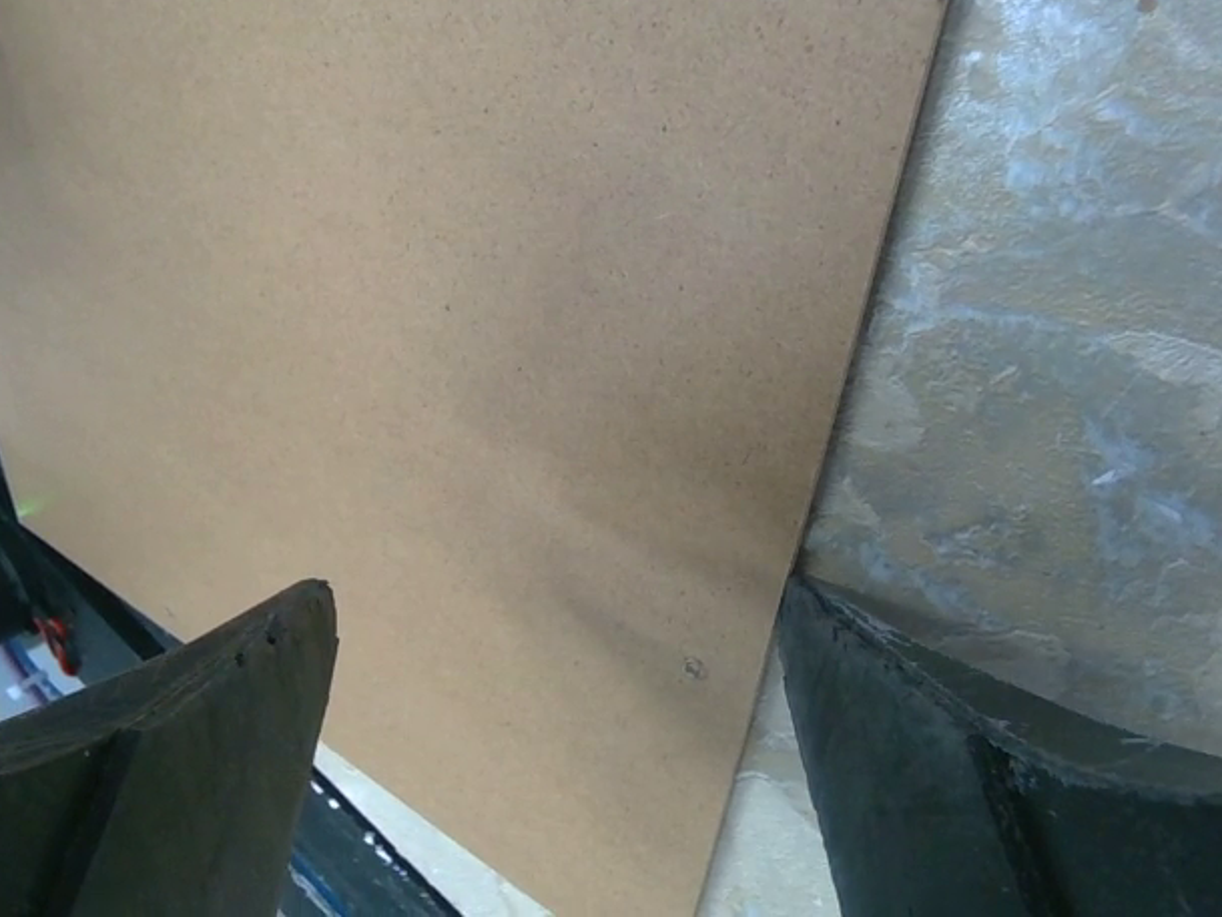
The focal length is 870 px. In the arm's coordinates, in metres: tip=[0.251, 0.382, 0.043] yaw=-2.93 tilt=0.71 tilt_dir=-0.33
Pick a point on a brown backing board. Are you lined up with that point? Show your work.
Brown backing board: pixel (408, 225)
Spot straight below the gripper: (625, 542)
Error right in the image ≈ -0.049 m
Error up in the image ≈ 0.053 m
Image right, in the arm's axes = (cos(yaw), sin(yaw)) = (cos(-2.93), sin(-2.93)) = (-0.978, -0.210)
Image up, in the arm's axes = (-sin(yaw), cos(yaw)) = (0.210, -0.978)
Move = error right · image right + error up · image up = -0.049 · (-0.978, -0.210) + 0.053 · (0.210, -0.978) = (0.059, -0.042) m
Goal = tip + move = (0.251, 0.382) + (0.059, -0.042) = (0.310, 0.340) m
Distance to move = √(0.059² + (-0.042)²) = 0.072 m
Lined up (within 0.02 m)? 0.072 ≥ 0.02, so no
